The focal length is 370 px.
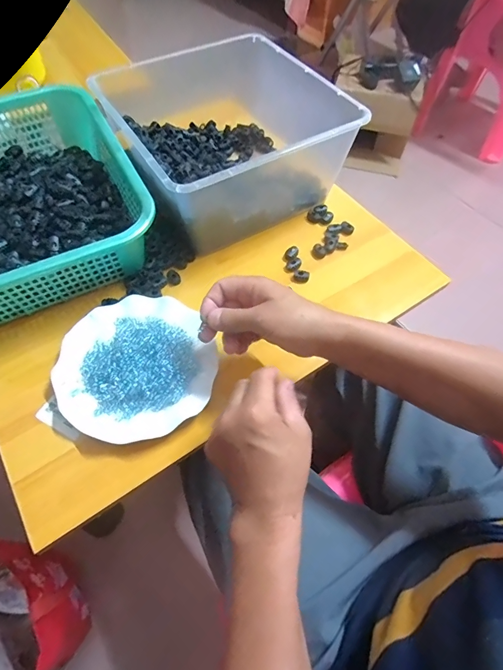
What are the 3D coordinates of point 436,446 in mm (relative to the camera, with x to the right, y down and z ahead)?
(239, 145, 481)

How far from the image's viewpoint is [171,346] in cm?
43.9

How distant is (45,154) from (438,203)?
4.358ft

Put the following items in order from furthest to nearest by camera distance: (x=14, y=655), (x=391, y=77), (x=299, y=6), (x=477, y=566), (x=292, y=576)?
1. (x=299, y=6)
2. (x=391, y=77)
3. (x=14, y=655)
4. (x=477, y=566)
5. (x=292, y=576)

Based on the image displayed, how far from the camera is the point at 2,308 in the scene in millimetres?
449

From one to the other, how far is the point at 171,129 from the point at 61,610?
818mm

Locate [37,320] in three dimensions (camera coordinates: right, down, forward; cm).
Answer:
(-28.4, -2.0, 49.5)

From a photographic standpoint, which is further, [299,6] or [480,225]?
[299,6]

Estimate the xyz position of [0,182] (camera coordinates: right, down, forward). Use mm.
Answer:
(-394, -240, 582)

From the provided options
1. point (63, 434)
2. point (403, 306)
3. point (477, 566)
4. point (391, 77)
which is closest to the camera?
point (477, 566)

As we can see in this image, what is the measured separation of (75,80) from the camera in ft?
2.73

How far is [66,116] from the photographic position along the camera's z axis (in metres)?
0.61

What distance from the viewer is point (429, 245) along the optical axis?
1514 millimetres

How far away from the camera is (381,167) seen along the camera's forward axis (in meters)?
1.46

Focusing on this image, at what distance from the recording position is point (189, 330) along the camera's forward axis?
469 mm

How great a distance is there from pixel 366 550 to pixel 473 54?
5.228 ft

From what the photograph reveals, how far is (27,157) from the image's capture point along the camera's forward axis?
62.3 cm

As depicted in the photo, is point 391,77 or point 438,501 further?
point 391,77

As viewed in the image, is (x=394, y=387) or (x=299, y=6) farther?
(x=299, y=6)

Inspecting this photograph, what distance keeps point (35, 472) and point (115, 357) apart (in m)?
0.14

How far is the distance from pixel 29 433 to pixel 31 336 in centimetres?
13.4

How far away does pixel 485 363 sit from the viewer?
0.34 m

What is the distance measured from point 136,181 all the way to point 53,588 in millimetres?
681
